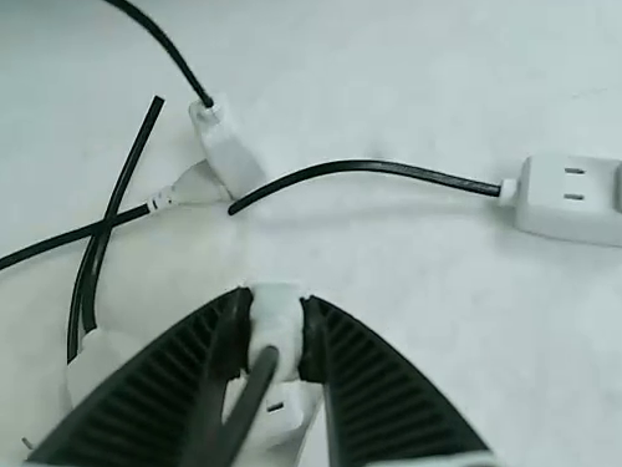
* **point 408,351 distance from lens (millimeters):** 222
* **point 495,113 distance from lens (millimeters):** 266
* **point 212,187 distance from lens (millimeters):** 268
